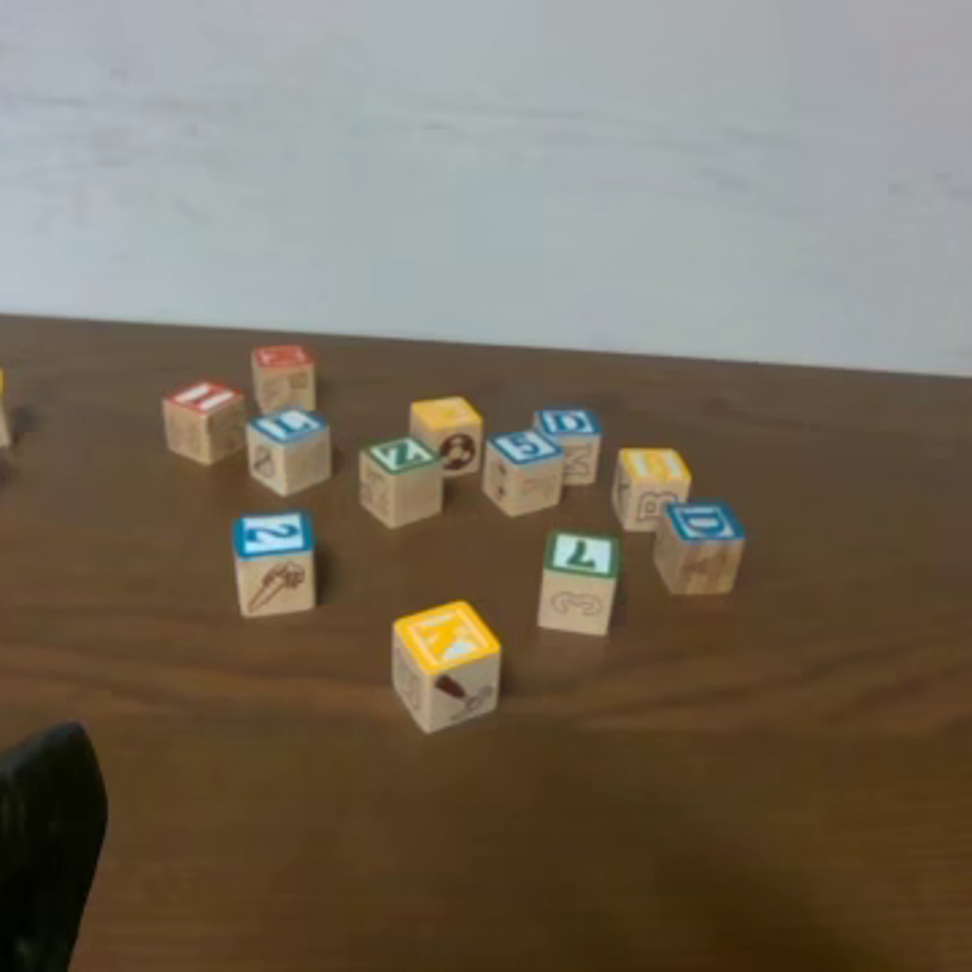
Should a centred tool travel towards or away from the right side of the frame to grab the blue-lettered cube at (x=287, y=433)? -> away from
To find the block at (x=444, y=643) in the image after spotting the blue-lettered cube at (x=287, y=433), should I look left or right? -> right
